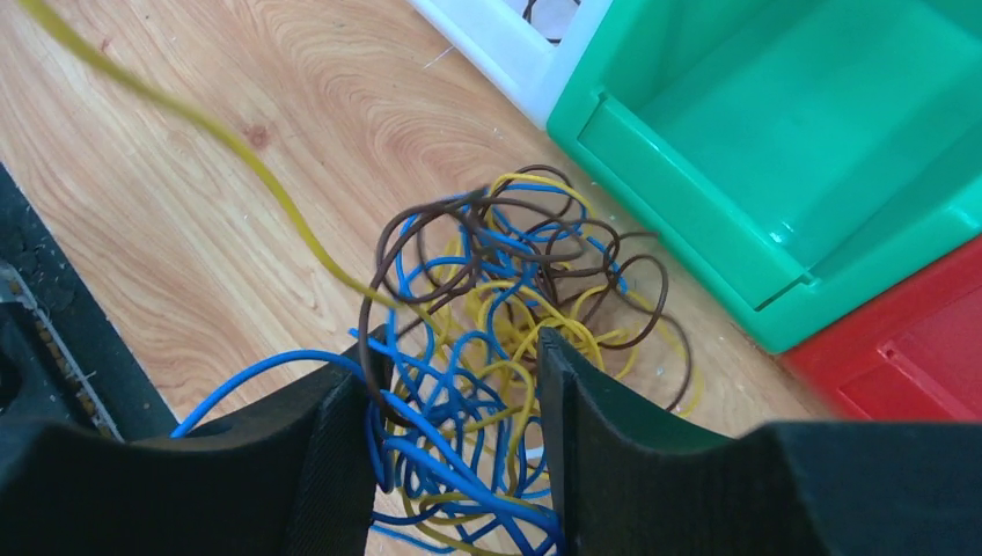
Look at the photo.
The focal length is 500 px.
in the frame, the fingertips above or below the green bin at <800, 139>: Below
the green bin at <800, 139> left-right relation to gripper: Right
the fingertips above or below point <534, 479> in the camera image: Above
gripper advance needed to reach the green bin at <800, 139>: 4.0 inches
